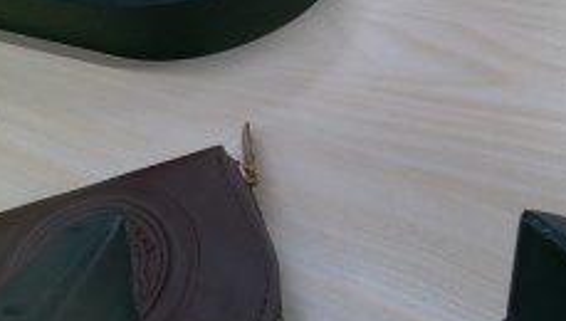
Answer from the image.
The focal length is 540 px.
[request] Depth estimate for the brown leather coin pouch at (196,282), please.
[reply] The camera's distance to the brown leather coin pouch at (196,282) comes out to 0.146 m.
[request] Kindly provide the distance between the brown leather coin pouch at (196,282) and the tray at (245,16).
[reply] A string stretched from the brown leather coin pouch at (196,282) to the tray at (245,16) would measure 0.135 m.
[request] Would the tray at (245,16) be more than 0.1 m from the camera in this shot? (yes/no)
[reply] yes
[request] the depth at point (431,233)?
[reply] The camera is separated from point (431,233) by 0.171 m.
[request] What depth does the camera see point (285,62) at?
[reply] The camera sees point (285,62) at a depth of 0.236 m.
